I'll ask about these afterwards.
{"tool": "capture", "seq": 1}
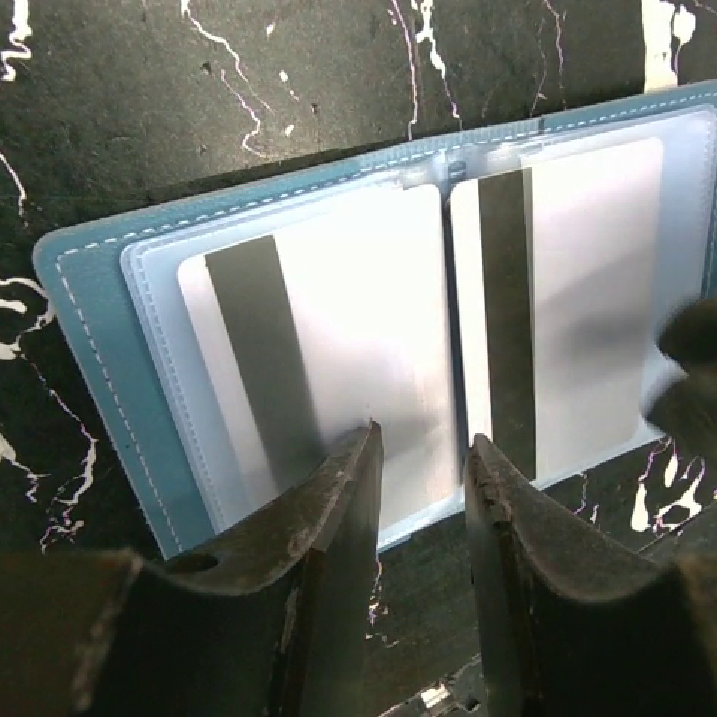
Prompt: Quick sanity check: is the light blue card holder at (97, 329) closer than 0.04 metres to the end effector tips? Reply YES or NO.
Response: NO

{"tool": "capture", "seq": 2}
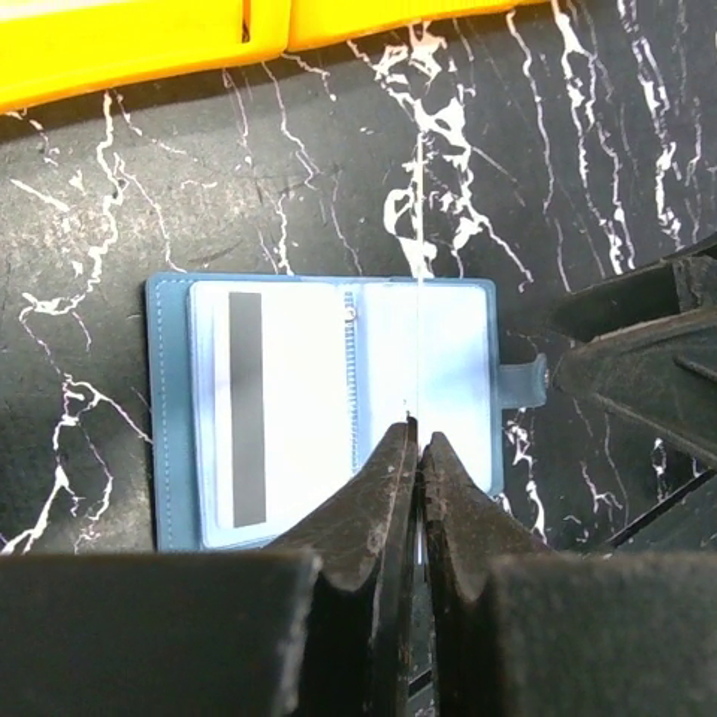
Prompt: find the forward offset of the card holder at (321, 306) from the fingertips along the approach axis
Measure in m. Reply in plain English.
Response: 0.098 metres in the pointing direction.

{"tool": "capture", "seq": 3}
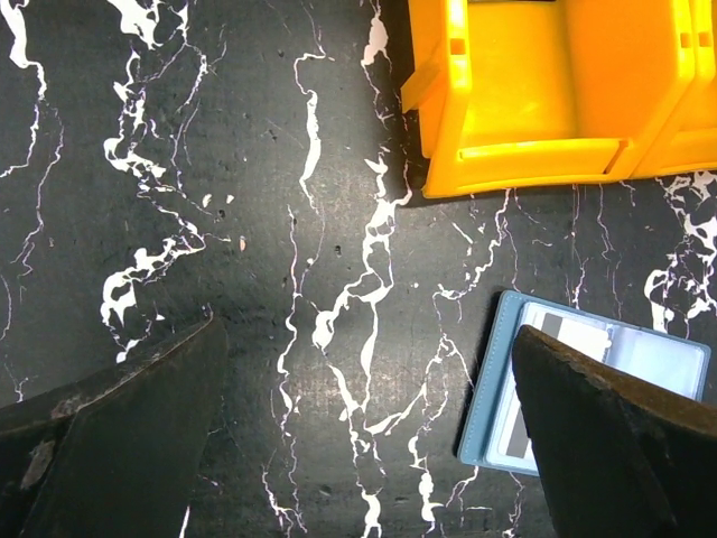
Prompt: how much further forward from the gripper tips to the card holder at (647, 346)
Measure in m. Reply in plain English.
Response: Approximately 0.074 metres.

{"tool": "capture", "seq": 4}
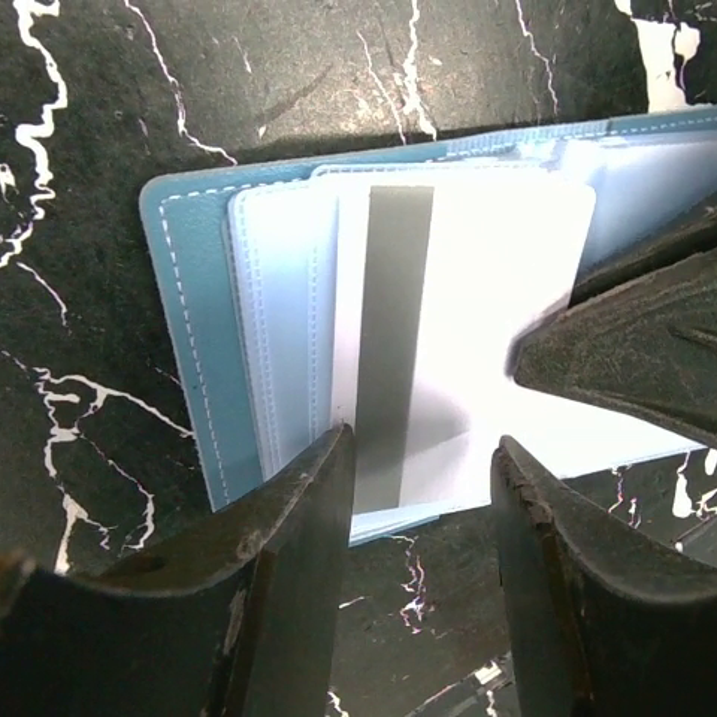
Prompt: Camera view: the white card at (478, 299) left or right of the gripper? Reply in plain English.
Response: Right for the white card at (478, 299).

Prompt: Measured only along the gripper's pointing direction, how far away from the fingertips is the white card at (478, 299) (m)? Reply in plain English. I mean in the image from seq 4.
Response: Close to 0.020 metres.

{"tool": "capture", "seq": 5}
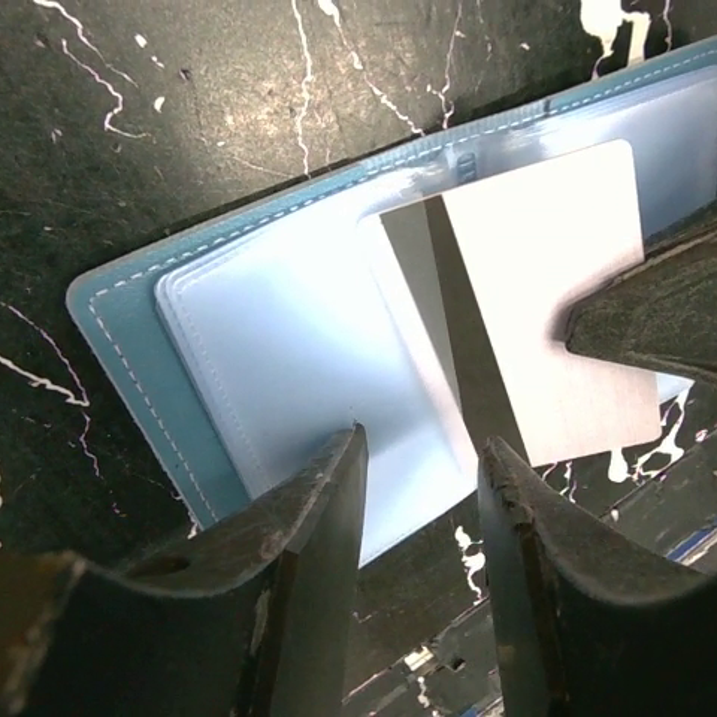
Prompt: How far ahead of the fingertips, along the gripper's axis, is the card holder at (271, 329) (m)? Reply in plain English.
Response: 0.005 metres from the fingertips.

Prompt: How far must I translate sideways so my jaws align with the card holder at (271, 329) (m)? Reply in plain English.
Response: From here, 0.029 metres to the left.

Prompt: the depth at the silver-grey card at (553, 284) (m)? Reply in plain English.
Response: Around 0.143 metres.

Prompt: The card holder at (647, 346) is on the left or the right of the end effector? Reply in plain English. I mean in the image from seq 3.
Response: Right.

